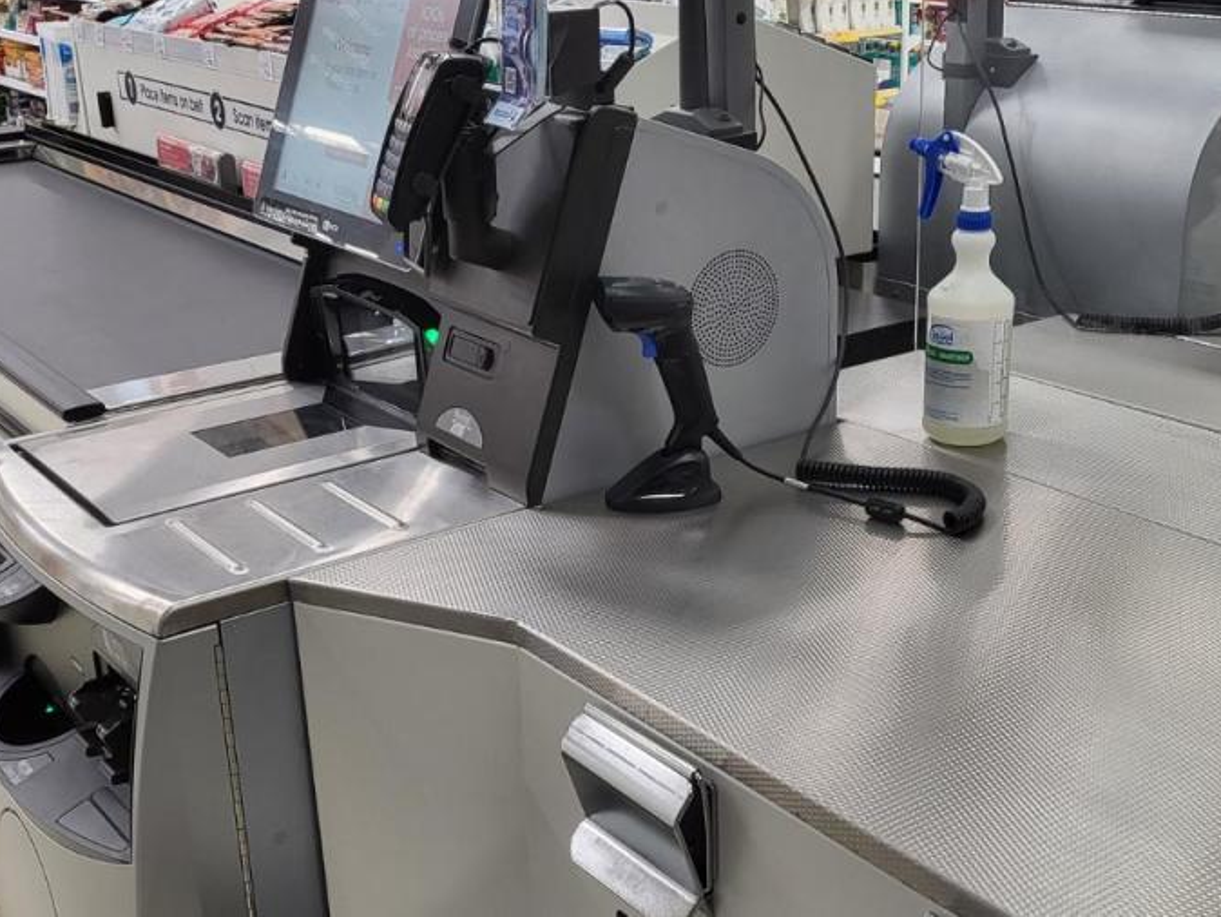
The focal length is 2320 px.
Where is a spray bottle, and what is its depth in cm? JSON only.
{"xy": [968, 301], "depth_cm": 213.5}
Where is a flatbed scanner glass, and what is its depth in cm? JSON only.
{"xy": [207, 450], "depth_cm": 225.9}
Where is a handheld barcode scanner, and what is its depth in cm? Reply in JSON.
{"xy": [682, 388], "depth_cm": 208.0}
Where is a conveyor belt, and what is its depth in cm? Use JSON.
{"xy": [62, 269], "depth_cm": 296.9}
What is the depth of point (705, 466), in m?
2.095
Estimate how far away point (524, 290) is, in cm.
204.4
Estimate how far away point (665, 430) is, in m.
2.139
